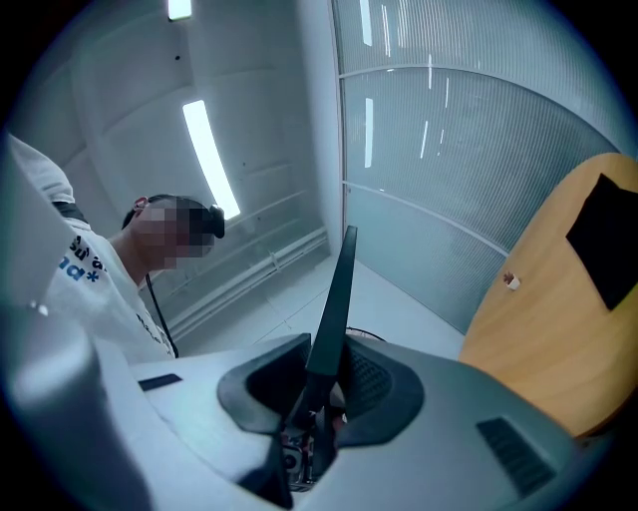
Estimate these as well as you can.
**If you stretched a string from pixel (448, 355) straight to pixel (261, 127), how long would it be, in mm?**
Pixel (448, 355) and pixel (261, 127) sit about 3743 mm from each other.

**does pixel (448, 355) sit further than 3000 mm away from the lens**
Nope.

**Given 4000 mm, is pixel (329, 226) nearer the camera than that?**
Yep.

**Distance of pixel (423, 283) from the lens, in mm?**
In camera coordinates, pixel (423, 283) has a depth of 1496 mm.

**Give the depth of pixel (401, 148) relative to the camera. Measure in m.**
The distance from the camera to pixel (401, 148) is 1.002 m.

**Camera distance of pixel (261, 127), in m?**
Pixel (261, 127) has a depth from the camera of 1.673 m.

